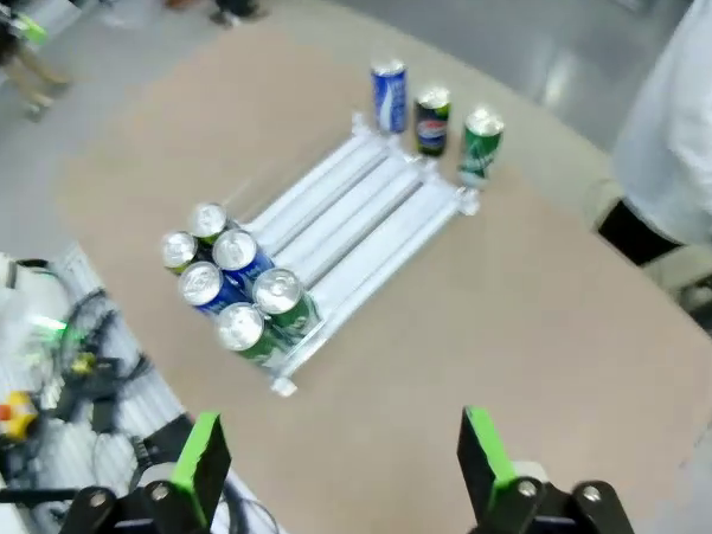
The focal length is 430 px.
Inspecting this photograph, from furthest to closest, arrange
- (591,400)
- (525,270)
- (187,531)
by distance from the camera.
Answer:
(525,270), (591,400), (187,531)

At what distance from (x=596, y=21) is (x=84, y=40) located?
3716mm

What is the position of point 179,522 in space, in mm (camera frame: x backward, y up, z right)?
(-77, -56, -39)

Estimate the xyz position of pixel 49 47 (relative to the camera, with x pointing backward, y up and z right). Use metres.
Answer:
(-2.777, 1.979, -2.707)

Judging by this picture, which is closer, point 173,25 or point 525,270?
point 525,270

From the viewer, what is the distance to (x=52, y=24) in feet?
9.09

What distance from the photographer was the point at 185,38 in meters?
2.35

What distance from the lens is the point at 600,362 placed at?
497 mm

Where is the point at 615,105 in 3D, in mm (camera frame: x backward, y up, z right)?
(-1784, 816, 1294)

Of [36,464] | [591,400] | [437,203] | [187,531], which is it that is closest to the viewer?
[187,531]

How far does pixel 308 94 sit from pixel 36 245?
2.00 metres

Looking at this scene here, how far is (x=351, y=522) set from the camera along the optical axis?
1.504ft

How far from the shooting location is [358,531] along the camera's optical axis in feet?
1.49

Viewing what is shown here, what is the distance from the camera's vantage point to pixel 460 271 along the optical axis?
0.57 metres

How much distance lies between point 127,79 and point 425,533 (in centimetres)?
282.5

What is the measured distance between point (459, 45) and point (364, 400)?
2085mm

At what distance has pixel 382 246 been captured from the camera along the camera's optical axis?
0.60 meters

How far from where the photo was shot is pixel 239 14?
2.20 meters

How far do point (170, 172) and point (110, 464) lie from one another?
21.91 inches

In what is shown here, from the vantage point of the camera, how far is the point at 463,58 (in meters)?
1.98

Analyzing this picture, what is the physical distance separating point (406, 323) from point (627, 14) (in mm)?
2931

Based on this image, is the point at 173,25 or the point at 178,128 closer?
the point at 178,128

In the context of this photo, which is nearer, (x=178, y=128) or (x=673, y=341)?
(x=673, y=341)
